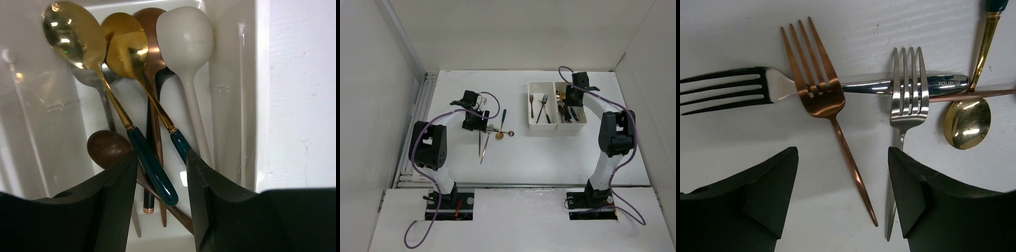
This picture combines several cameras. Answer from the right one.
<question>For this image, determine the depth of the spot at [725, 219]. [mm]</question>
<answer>64 millimeters</answer>
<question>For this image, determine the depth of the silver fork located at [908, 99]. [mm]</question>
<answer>143 millimeters</answer>
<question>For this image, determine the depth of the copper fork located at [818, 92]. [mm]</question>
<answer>138 millimeters</answer>
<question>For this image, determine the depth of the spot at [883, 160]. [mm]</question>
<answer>185 millimeters</answer>
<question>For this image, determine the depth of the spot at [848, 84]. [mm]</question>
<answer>143 millimeters</answer>
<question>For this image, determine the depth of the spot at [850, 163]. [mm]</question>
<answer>179 millimeters</answer>
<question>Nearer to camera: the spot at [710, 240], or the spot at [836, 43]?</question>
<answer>the spot at [710, 240]</answer>
